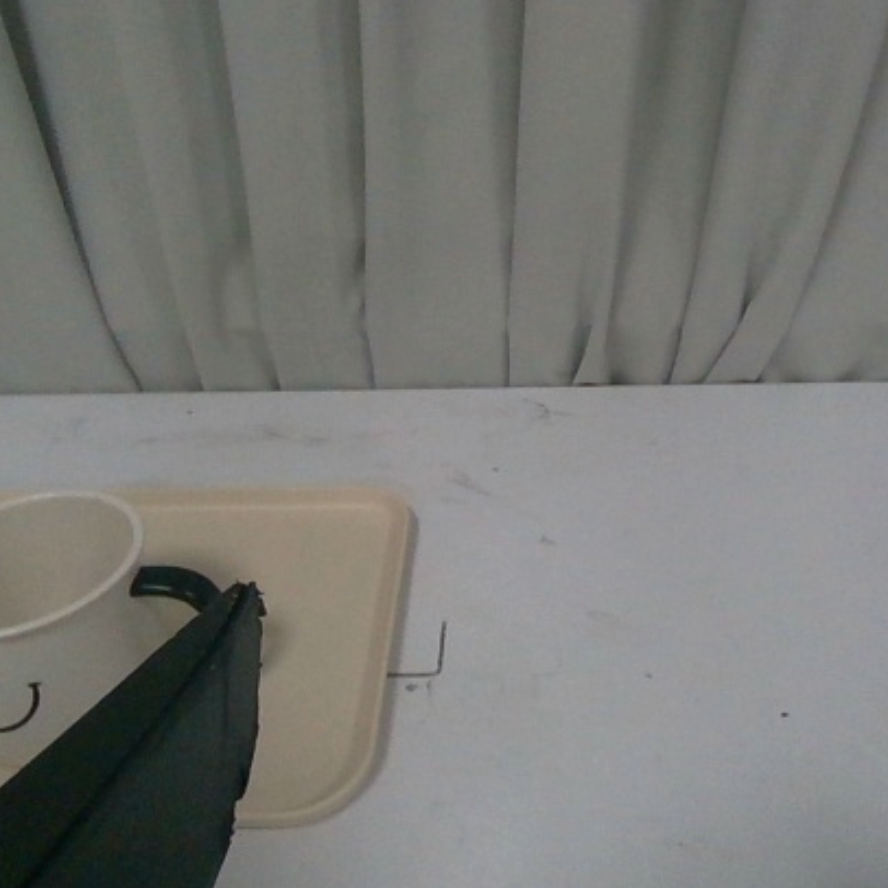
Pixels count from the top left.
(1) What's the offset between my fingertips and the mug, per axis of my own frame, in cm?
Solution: left by 19.9cm, down by 18.3cm, forward by 15.9cm
